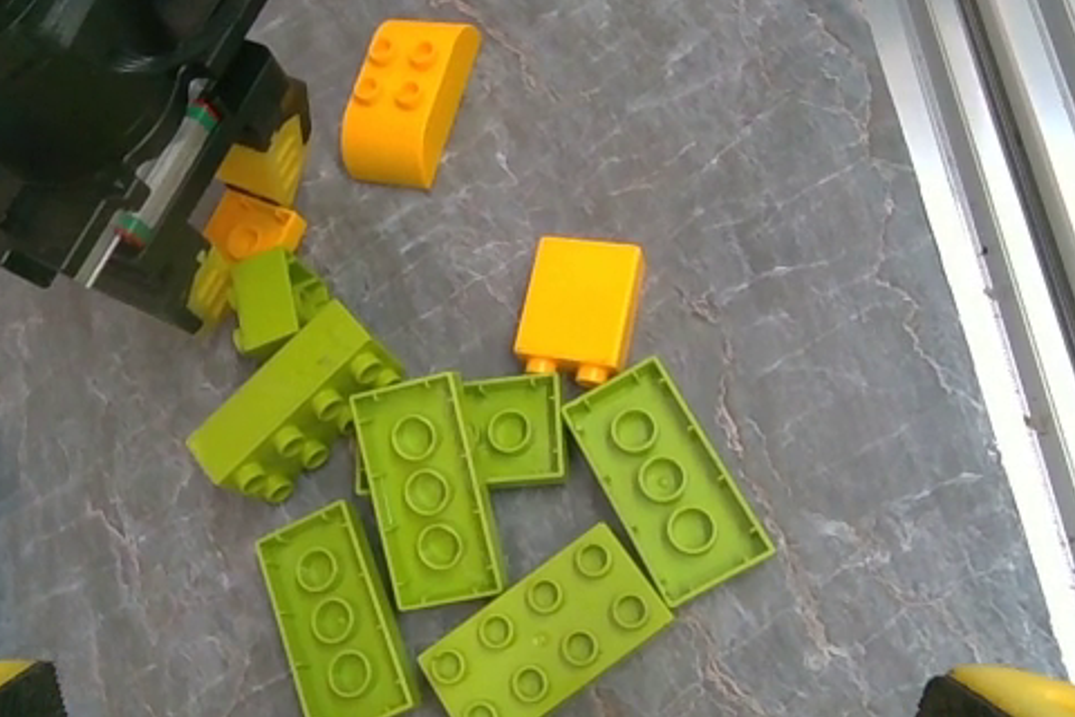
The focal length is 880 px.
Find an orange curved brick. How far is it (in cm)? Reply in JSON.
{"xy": [408, 70], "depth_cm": 30.4}
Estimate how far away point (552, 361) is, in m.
0.263
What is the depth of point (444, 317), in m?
0.291
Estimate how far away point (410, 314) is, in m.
0.295
